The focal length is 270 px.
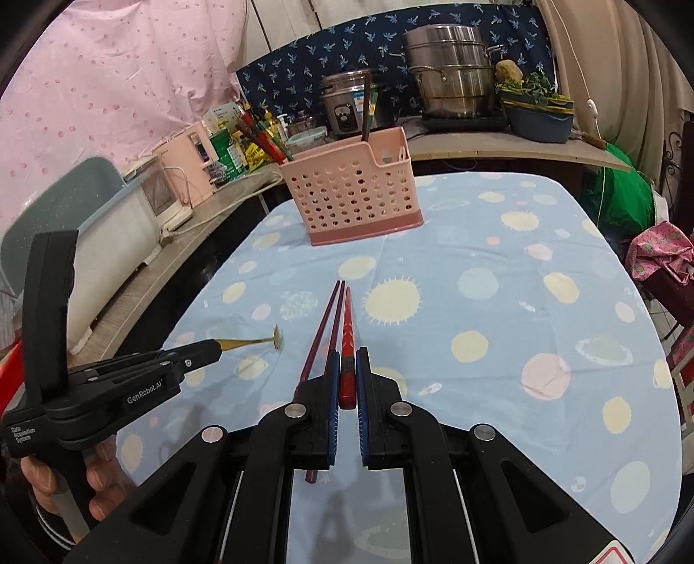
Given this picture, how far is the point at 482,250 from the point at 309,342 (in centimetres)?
23.9

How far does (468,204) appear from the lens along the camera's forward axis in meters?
0.404

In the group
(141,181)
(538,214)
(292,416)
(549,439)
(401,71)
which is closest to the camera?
(292,416)

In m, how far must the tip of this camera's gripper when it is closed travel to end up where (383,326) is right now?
0.151

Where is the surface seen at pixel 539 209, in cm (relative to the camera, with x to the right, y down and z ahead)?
(31.2, -13.5, 34.4)

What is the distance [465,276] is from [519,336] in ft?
0.329

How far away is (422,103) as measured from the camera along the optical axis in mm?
703

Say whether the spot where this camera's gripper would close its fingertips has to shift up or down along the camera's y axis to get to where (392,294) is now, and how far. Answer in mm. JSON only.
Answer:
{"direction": "up", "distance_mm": 33}

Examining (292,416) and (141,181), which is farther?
(141,181)

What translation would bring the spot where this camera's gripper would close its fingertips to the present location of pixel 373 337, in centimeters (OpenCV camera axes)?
(2.4, 1.0, 14.0)

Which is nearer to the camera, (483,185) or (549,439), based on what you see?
(549,439)

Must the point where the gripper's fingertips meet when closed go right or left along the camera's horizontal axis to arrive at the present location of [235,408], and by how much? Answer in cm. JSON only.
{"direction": "left", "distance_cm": 12.1}

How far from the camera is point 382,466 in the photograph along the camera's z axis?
6.1cm

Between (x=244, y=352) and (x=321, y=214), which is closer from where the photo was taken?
(x=244, y=352)

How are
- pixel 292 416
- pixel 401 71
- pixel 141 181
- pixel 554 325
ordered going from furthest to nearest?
1. pixel 401 71
2. pixel 141 181
3. pixel 554 325
4. pixel 292 416

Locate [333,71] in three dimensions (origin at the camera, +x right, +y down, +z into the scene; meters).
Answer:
(-0.069, -0.973, 0.894)

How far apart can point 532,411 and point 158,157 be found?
96.1cm

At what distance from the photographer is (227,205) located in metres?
0.568

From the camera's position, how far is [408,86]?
894 millimetres

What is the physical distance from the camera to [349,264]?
37.0 cm

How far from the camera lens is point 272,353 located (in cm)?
29.3

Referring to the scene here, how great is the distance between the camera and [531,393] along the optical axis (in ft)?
0.563

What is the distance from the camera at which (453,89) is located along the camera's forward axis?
573 millimetres

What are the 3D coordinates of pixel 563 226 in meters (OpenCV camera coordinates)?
(0.321, -0.097, 0.298)

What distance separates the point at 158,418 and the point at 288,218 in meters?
0.463

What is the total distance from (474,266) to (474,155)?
40.7 centimetres

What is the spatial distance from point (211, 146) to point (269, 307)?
2.086 feet
